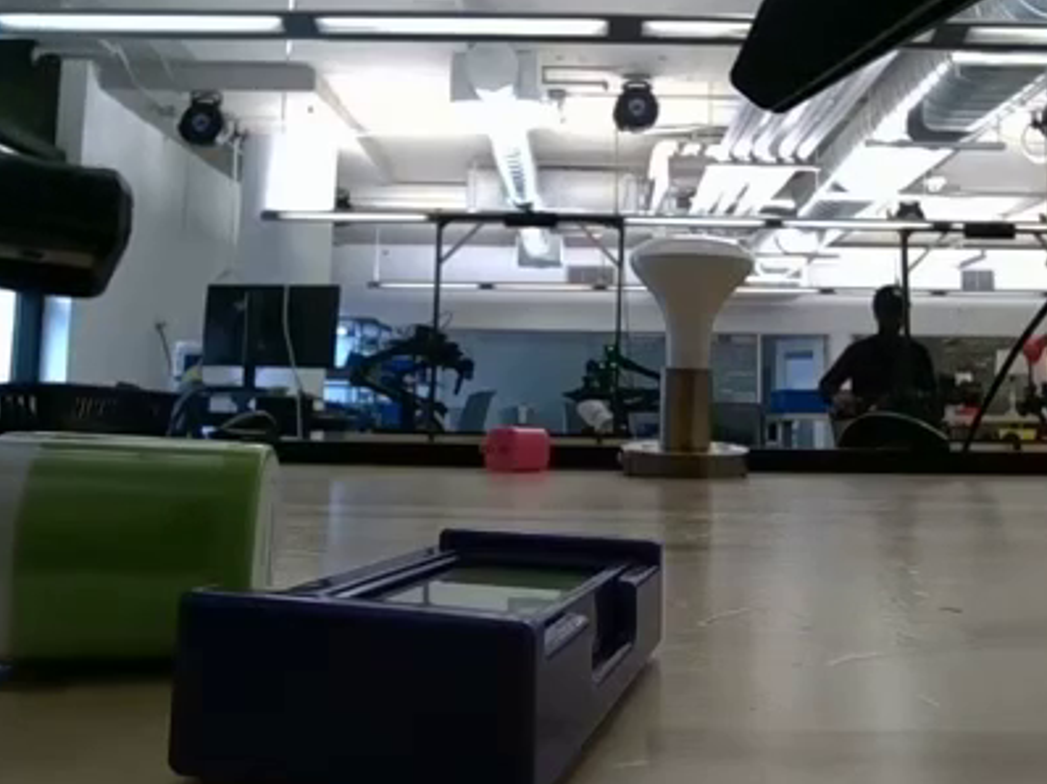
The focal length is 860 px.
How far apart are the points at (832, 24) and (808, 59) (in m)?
0.008
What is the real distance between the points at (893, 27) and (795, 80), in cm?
2.0
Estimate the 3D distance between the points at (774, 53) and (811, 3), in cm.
1.2
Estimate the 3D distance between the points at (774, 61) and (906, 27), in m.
0.034
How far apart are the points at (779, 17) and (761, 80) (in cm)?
1.3
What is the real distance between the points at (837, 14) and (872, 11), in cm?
0.6
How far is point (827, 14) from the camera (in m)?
0.164
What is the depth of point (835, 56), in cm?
16.6
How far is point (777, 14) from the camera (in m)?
0.169
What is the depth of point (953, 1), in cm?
18.0
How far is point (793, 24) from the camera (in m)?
0.168
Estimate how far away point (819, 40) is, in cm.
16.7
